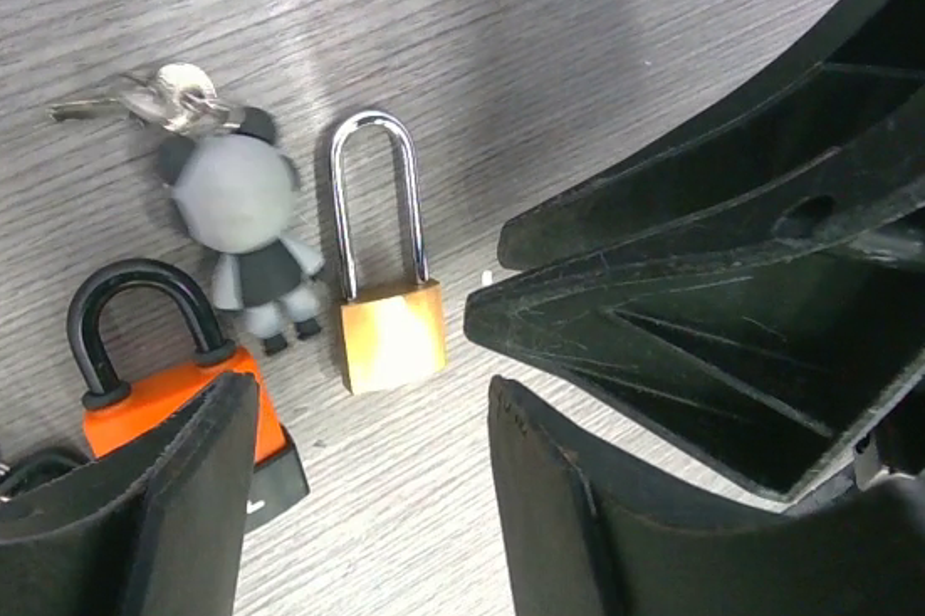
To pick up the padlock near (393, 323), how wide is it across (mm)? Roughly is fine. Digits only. 24
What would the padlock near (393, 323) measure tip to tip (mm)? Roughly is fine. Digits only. 73
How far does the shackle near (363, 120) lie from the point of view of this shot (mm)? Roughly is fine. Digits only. 165
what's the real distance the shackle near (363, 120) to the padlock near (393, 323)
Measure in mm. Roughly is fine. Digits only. 53
